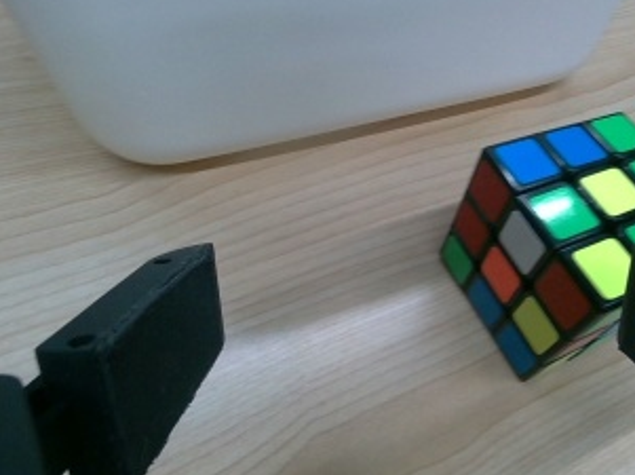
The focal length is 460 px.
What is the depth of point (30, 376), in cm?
13.8
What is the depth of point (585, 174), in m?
0.131
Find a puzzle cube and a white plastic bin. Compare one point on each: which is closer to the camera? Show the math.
Puzzle cube: at (579, 191), depth ≈ 12.7 cm
White plastic bin: at (203, 70), depth ≈ 15.1 cm
Comparison: 12.7 < 15.1
Answer: puzzle cube
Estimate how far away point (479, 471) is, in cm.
13.6
